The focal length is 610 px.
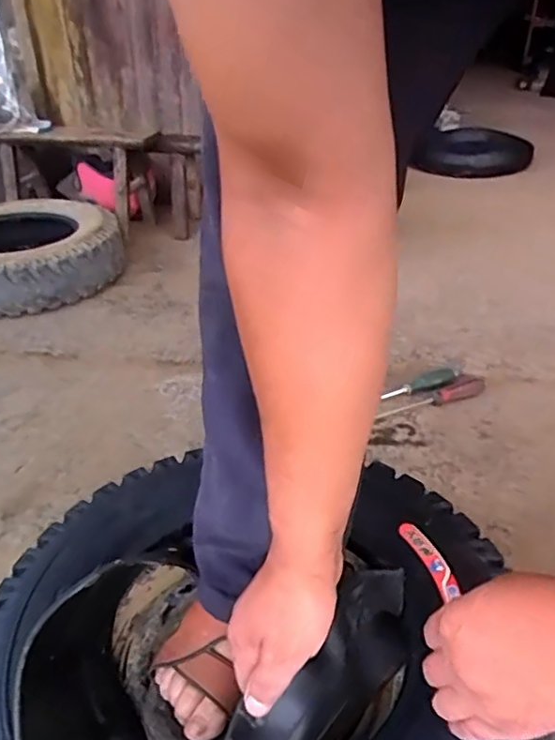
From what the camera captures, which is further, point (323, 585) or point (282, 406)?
point (323, 585)

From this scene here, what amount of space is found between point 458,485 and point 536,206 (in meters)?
1.937

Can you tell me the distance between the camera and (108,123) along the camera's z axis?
89.80 inches

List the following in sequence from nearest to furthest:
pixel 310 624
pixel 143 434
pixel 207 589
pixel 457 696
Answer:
pixel 457 696, pixel 310 624, pixel 207 589, pixel 143 434

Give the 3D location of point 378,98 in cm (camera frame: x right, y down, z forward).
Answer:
(4.8, -12.9, 29.8)

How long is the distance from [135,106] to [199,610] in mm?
2083

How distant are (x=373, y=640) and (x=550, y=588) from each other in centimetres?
26.7

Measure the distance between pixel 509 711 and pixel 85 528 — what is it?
481 mm

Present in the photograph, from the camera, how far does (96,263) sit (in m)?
1.594

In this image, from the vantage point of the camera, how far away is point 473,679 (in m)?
0.361

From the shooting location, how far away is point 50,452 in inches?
42.48

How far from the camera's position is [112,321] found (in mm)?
1486

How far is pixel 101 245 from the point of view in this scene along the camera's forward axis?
163.0 cm

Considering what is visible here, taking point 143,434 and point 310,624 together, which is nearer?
point 310,624

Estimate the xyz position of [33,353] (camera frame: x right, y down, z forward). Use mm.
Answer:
(-566, -38, 1394)

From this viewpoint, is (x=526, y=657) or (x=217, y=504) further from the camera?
(x=217, y=504)

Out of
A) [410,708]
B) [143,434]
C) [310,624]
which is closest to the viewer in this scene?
[310,624]

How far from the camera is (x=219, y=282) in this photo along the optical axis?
474 millimetres

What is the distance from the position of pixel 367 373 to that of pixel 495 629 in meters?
0.169

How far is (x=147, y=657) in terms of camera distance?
585mm

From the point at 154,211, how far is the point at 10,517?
1.363 m

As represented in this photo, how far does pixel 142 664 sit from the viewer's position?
0.581 metres

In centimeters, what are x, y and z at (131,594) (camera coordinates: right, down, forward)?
(-16.3, 25.0, 65.9)
